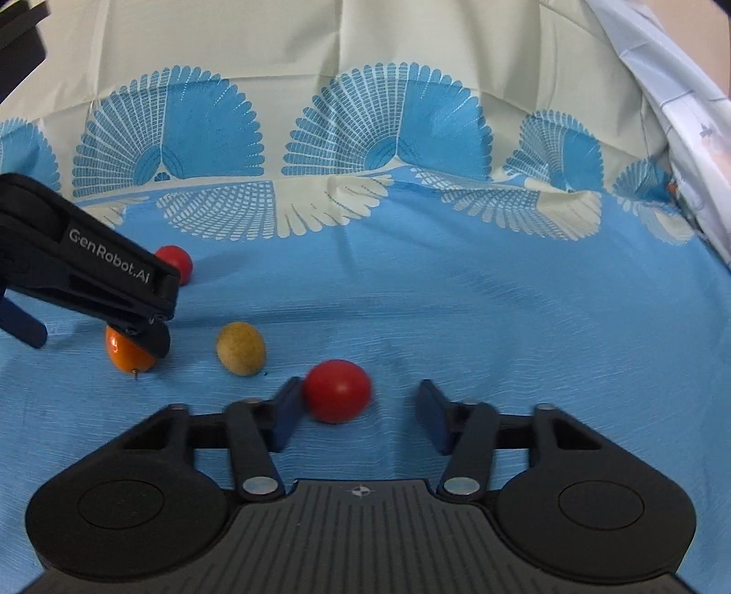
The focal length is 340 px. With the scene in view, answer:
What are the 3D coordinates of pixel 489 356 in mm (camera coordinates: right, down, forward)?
(68, 27, 173)

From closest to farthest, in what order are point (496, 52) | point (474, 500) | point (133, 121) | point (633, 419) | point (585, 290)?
point (474, 500) < point (633, 419) < point (585, 290) < point (133, 121) < point (496, 52)

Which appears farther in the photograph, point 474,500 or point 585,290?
point 585,290

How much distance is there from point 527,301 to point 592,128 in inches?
18.35

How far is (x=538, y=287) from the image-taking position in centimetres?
22.6

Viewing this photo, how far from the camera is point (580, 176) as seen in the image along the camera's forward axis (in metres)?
0.46

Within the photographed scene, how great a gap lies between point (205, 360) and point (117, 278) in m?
0.09

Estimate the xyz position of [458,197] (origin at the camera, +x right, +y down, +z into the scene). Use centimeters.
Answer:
(10.3, -11.7, 34.4)

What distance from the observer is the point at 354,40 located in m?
0.32

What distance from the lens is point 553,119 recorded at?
16.20 inches

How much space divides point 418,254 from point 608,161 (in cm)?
50.5

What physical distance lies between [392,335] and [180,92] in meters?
0.38

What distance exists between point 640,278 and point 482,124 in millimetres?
261

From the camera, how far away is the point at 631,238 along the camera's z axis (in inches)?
12.69

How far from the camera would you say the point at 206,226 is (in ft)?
0.94

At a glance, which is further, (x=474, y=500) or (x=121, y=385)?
(x=121, y=385)

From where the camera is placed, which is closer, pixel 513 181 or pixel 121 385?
pixel 121 385

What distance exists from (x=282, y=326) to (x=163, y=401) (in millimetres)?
79

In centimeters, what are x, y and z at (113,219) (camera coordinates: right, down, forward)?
(-28.0, -9.9, 29.9)

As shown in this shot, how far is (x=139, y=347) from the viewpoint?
0.14 m

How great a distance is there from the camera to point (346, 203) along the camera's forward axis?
316 mm

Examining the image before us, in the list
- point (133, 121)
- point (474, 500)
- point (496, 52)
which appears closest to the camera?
point (474, 500)

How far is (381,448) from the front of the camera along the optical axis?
13.3cm
